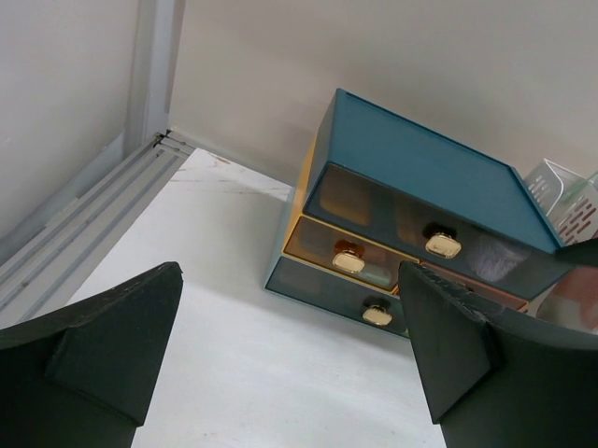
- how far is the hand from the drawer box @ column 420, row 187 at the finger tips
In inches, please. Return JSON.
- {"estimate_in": 12.3}
